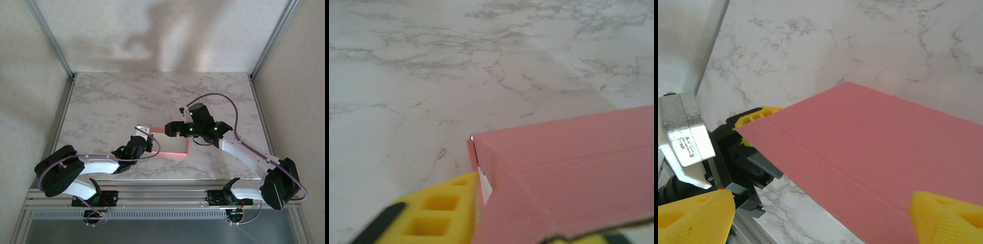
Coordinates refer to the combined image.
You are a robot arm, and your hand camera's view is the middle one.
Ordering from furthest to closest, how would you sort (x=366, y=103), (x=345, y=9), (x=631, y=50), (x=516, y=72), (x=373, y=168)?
(x=345, y=9) → (x=631, y=50) → (x=516, y=72) → (x=366, y=103) → (x=373, y=168)

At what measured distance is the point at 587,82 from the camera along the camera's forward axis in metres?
0.269

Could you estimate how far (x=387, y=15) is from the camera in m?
0.341

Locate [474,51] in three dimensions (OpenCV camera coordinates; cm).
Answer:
(-2.4, -10.2, 29.5)

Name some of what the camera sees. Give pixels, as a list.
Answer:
- paper box (572, 173)

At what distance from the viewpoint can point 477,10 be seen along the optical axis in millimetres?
373

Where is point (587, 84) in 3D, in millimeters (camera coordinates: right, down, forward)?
(131, -50, 268)

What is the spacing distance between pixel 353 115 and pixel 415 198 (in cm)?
19.6

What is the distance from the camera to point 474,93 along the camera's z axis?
246 millimetres

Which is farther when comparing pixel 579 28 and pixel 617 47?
pixel 579 28

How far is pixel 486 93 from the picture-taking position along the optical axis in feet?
0.808

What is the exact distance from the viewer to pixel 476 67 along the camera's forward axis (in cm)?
27.5

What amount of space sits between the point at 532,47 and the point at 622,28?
0.635 ft

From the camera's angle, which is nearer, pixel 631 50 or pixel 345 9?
pixel 631 50

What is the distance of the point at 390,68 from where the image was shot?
263 mm

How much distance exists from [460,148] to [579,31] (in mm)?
302

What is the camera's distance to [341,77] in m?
0.248

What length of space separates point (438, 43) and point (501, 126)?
175 millimetres
